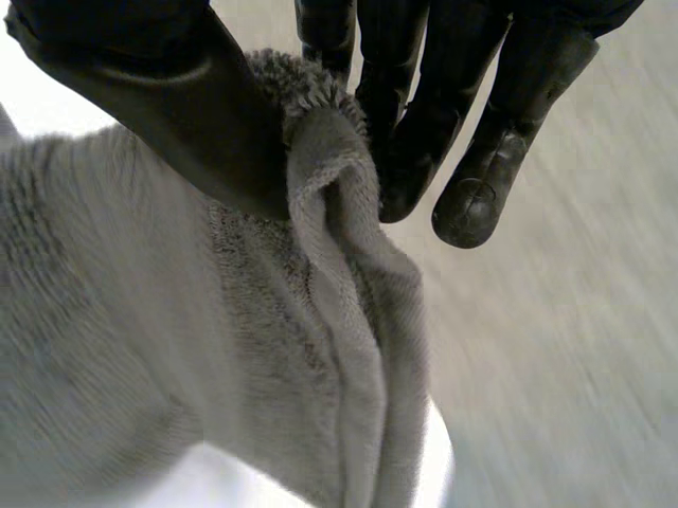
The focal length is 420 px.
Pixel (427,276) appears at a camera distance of 61.7cm.
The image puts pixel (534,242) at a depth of 55.1cm.
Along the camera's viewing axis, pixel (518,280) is 56.5cm out.
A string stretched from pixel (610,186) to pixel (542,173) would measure 7.9cm.
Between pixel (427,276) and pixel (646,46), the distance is 37.9cm.
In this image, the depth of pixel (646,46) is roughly 47.3cm.
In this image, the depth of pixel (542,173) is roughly 53.4cm.
